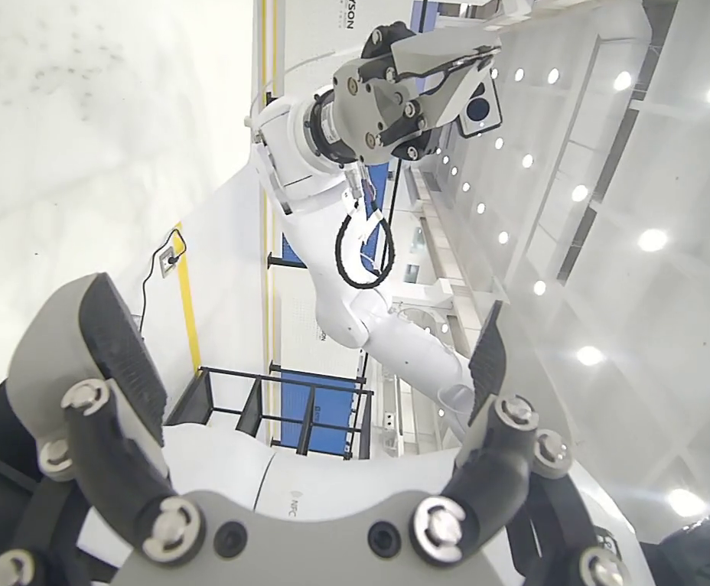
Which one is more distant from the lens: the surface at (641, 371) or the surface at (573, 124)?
the surface at (573, 124)
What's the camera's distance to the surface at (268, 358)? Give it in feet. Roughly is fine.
15 feet
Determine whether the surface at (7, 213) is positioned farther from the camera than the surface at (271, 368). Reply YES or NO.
NO
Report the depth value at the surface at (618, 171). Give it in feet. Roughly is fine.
15 feet
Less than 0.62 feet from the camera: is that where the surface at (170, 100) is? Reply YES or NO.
NO
